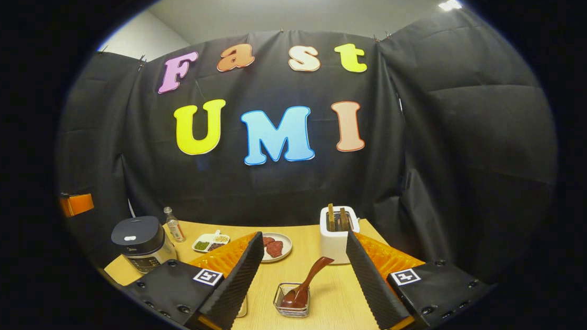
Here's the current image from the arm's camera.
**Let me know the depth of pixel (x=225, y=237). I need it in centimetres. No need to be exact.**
65 centimetres

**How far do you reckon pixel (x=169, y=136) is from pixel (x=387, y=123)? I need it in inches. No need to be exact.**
50 inches

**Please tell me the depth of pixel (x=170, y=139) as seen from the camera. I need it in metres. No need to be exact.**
0.77 metres

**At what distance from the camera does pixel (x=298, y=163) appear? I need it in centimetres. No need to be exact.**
85 centimetres

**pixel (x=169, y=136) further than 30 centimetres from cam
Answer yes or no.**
Yes

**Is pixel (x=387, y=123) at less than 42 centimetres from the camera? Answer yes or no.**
No

